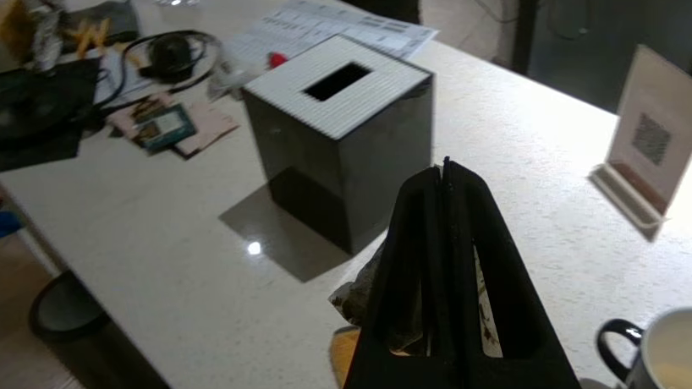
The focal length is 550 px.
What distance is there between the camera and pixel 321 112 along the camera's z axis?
49.5 cm

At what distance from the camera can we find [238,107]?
79.4 cm

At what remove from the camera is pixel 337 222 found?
55.8 cm

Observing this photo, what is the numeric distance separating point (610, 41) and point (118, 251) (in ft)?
5.35

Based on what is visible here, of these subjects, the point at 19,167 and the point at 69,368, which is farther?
the point at 69,368

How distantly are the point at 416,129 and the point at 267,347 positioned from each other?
9.94 inches

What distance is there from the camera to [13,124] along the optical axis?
78.0 cm

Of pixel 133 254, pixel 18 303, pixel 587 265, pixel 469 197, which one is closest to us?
pixel 469 197

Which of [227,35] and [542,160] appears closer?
[542,160]

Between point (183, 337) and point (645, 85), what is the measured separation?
20.18 inches

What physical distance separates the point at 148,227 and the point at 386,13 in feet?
2.67

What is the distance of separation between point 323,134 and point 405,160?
10.8cm

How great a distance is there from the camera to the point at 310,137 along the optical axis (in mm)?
495

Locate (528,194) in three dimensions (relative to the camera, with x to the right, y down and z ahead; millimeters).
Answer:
(211, 1, 617)

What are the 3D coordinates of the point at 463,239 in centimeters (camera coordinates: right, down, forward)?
(2.2, 0.9, 10.0)

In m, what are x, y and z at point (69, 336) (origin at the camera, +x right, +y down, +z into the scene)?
(-0.574, 0.296, 1.171)

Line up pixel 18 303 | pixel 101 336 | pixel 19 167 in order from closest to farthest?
pixel 19 167, pixel 101 336, pixel 18 303

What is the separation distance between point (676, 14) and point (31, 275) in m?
2.03

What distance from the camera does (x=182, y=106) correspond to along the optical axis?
78.8 cm

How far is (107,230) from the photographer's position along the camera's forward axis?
0.64 metres

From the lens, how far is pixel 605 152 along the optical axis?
2.104ft

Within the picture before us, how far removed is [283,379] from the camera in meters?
0.48

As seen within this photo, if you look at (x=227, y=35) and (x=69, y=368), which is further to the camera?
(x=69, y=368)
